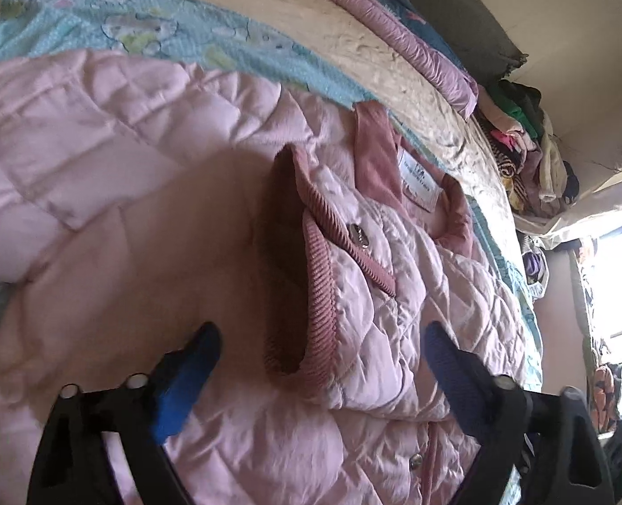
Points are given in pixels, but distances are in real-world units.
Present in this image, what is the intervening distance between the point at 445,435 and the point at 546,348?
68.83 inches

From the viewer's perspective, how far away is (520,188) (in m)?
1.33

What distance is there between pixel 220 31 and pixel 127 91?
208mm

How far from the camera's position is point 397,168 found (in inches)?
10.17

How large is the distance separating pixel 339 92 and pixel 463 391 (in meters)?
0.36

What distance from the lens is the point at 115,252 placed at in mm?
97

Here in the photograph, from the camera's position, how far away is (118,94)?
0.12 metres

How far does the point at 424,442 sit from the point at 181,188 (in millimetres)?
251

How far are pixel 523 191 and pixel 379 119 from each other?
1695 mm

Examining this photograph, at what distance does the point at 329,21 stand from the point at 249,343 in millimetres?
732

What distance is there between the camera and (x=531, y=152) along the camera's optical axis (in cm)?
117.5

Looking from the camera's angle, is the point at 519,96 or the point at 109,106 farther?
the point at 519,96

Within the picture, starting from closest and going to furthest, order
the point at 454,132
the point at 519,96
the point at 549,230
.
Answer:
the point at 454,132
the point at 519,96
the point at 549,230

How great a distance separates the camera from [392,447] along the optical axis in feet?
0.51

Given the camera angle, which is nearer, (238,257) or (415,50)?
(238,257)

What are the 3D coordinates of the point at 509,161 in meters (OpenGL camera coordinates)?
(1.146, 0.537, -1.221)

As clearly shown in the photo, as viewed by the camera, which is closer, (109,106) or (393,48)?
(109,106)

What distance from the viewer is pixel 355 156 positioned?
0.23 meters

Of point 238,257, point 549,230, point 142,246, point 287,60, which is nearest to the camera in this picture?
point 142,246

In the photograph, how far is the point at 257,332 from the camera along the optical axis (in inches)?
5.17

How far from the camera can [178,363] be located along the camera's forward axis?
7.6 centimetres

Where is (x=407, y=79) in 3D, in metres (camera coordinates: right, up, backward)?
(0.267, 0.490, -0.628)

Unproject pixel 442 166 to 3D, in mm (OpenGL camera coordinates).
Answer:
(238, 157, -442)
